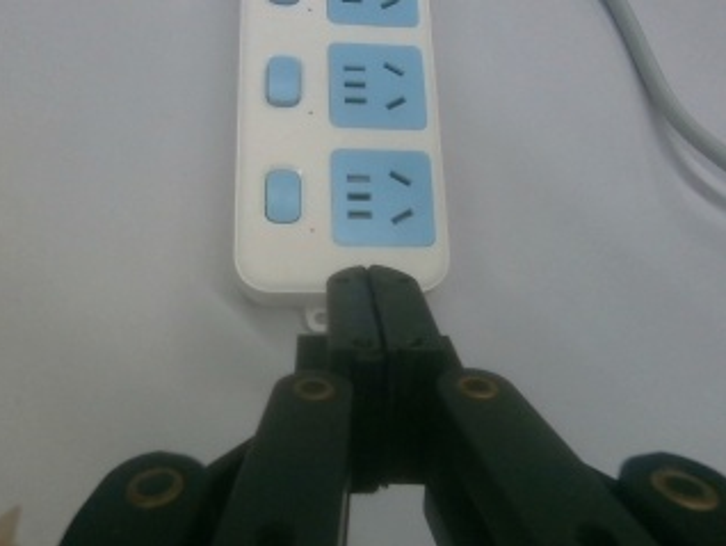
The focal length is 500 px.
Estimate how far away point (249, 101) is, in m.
0.171
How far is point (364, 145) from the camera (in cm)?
17.0
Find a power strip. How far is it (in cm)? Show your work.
Pixel: (339, 147)
Endpoints: (238, 154), (439, 154)
Size in the image = 439 - 238 = 201 px
True size: about 6.9 cm
Depth = focal length * true size / size in the image = 500 * 6.9 / 201 = 17.2 cm
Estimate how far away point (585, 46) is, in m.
0.225
